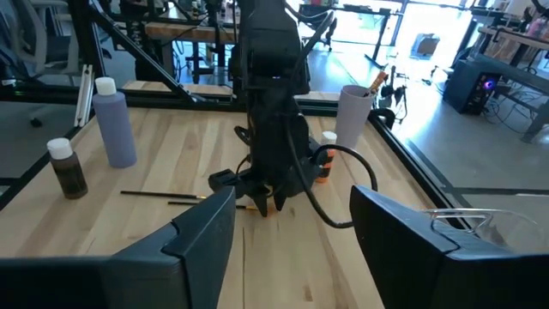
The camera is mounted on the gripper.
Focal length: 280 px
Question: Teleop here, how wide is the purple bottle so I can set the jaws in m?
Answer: 0.050 m

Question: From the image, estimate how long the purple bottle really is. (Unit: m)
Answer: 0.166 m

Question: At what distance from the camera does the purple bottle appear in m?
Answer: 0.454 m

